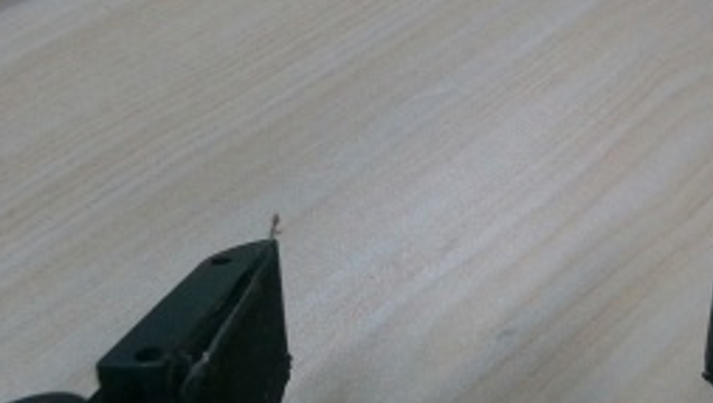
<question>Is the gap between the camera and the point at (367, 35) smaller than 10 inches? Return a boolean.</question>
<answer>True</answer>
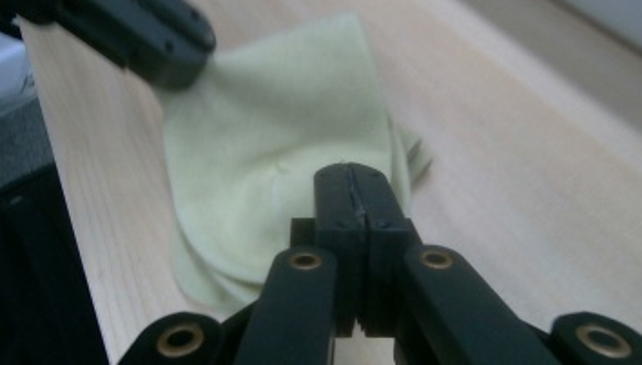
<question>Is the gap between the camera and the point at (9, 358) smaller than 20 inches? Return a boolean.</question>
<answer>True</answer>
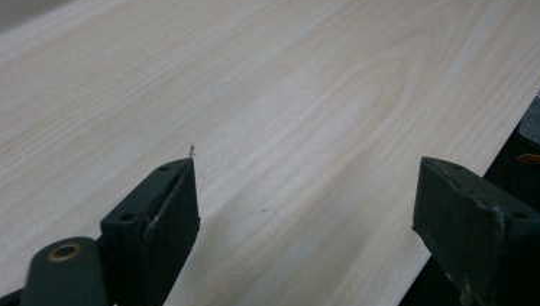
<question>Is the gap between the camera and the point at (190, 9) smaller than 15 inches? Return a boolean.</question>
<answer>True</answer>
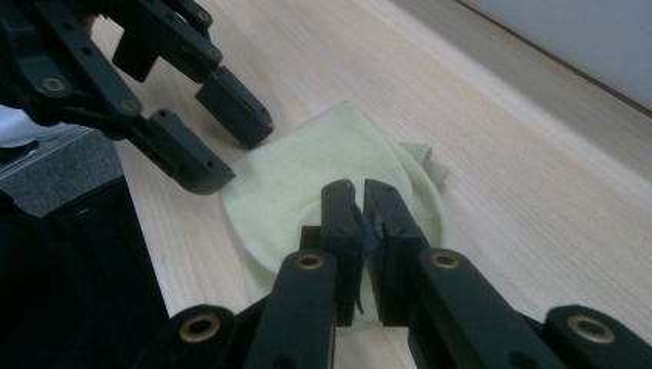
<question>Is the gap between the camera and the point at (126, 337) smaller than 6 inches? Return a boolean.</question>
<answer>False</answer>
